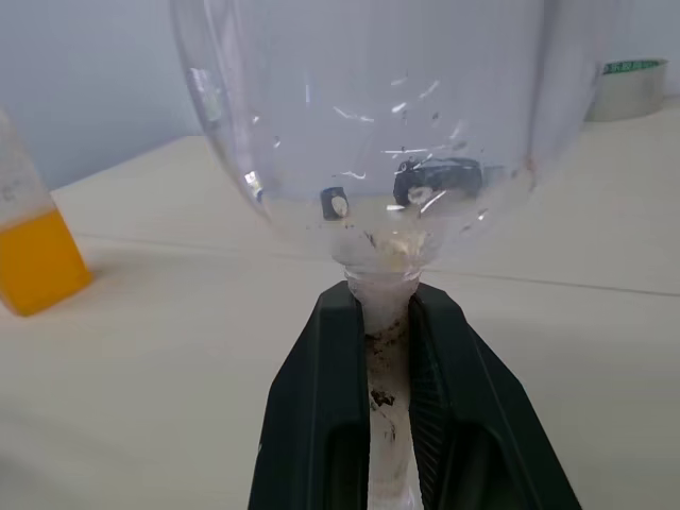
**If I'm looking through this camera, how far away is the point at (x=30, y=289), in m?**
around 0.31 metres

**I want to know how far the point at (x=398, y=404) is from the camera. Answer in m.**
around 0.08 metres

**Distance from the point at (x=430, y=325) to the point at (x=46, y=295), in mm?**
around 339 millimetres

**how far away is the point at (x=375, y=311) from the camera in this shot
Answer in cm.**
around 8 centimetres

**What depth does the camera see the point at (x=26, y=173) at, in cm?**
around 30 centimetres

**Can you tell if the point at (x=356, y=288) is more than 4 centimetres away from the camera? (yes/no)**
yes

